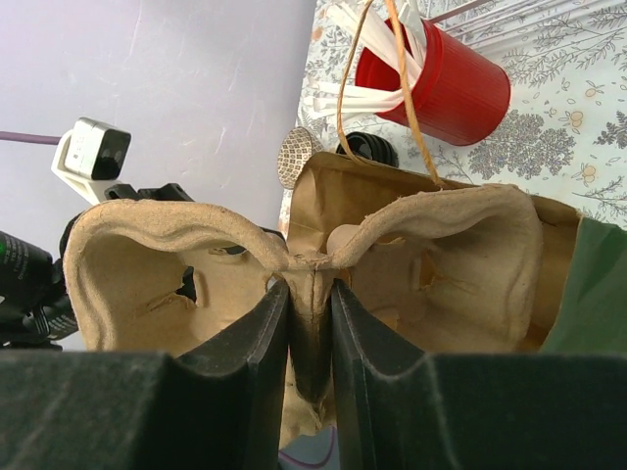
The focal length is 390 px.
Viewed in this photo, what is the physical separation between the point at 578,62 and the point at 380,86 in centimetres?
20.5

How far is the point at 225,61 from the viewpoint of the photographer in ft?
2.512

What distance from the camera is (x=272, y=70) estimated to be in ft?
2.704

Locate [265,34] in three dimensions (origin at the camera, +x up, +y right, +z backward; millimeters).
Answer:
(427, -102, -798)

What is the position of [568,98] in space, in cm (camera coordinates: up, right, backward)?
(14.8, 26.8, -40.0)

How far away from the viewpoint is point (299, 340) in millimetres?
128

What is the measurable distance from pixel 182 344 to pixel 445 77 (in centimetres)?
35.1

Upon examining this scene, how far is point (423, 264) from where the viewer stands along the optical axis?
0.612 feet

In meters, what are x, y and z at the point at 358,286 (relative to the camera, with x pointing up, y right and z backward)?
(-0.021, 0.020, -0.171)

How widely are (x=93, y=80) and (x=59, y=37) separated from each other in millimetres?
74

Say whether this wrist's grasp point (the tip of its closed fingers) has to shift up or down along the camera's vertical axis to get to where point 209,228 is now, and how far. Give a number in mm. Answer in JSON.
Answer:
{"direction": "up", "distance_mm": 23}

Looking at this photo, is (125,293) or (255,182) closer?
(125,293)

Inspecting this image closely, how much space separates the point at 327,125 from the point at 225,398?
2.415ft

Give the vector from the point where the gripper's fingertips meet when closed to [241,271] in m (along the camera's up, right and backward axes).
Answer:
(0.004, -0.031, -0.025)

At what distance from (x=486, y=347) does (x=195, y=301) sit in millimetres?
142

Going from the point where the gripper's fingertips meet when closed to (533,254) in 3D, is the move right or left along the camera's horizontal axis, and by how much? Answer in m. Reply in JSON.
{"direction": "right", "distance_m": 0.093}

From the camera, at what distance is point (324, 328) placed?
0.127m

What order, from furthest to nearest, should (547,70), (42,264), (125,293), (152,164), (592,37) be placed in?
(152,164) → (547,70) → (592,37) → (42,264) → (125,293)

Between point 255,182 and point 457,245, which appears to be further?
point 255,182

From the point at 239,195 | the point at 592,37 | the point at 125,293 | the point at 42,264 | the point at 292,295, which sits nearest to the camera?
the point at 292,295

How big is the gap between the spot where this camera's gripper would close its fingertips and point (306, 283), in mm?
27

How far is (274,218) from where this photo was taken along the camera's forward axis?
0.906m

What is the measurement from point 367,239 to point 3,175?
0.717m

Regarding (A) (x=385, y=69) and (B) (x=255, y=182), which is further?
(B) (x=255, y=182)

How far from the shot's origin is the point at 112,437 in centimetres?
3.0

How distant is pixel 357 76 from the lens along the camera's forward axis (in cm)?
44.8

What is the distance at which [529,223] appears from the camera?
0.154 meters
